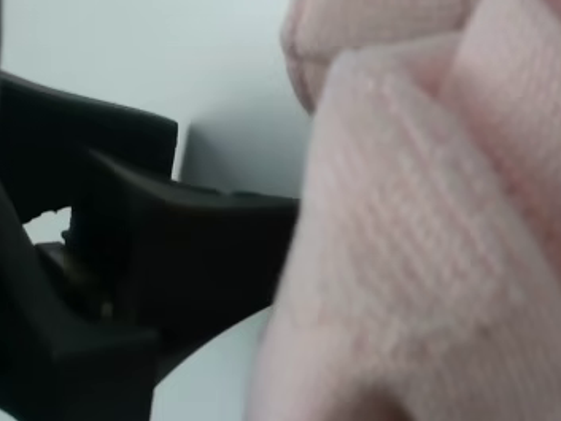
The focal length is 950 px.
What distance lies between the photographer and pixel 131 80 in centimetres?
29.3

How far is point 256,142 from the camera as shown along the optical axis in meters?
0.249

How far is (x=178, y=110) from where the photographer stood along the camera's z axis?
0.275m

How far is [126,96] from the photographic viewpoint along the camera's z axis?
294mm

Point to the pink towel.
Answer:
(506, 212)

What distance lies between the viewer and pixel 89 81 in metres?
0.311

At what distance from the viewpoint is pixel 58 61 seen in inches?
12.83

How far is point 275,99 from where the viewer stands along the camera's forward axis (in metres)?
0.242

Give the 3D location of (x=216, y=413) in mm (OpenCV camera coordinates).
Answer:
(-18, 59, 274)

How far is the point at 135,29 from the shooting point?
28.8 centimetres
